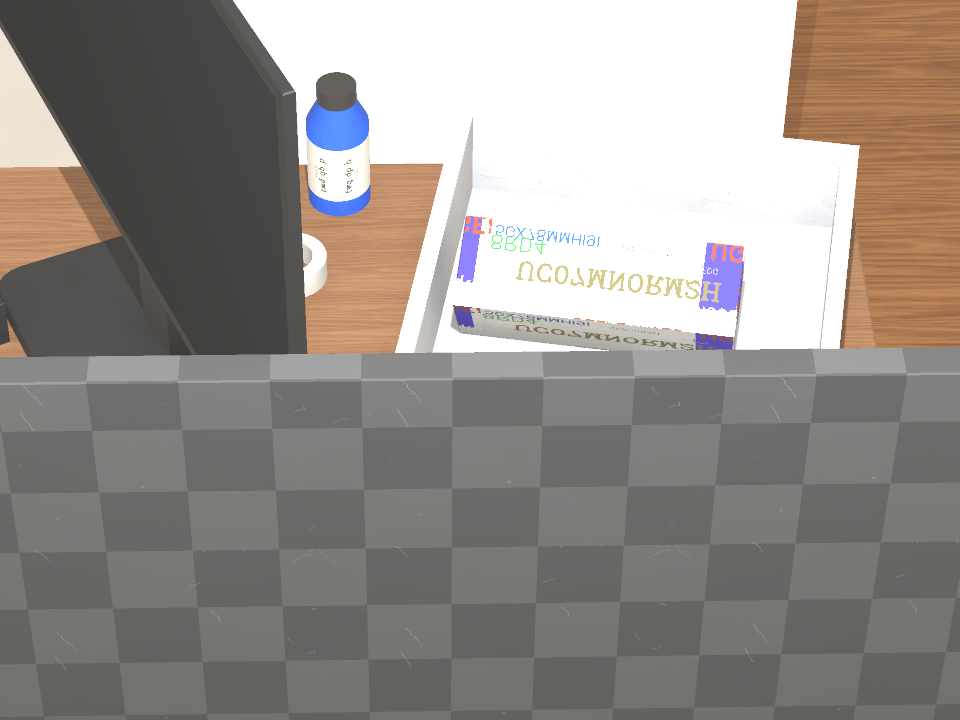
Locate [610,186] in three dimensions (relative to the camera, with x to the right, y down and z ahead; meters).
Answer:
(0.099, -0.131, 2.211)

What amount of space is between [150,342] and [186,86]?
1.168 feet

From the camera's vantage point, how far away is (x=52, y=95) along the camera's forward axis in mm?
2140

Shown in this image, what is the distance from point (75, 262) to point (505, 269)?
13.09 inches

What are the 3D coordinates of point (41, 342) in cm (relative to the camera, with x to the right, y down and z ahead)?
(-31.5, -1.3, 209.8)

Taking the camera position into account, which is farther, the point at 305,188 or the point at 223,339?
the point at 305,188

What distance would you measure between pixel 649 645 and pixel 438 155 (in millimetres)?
1170

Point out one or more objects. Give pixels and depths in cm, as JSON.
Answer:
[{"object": "bottle", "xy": [338, 147], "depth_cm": 216.6}, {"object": "monitor", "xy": [167, 181], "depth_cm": 189.9}]

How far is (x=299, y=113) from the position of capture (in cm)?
268.4

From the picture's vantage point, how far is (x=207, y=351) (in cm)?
193.9

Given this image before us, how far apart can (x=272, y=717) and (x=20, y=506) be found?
0.709 feet

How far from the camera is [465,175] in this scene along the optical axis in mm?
2180

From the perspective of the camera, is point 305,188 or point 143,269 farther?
point 305,188

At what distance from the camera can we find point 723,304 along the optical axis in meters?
2.040

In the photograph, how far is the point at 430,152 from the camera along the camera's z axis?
8.926 feet

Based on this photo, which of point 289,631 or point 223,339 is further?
point 223,339

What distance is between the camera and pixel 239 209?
69.14 inches

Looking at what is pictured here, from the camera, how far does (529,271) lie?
205.6 centimetres
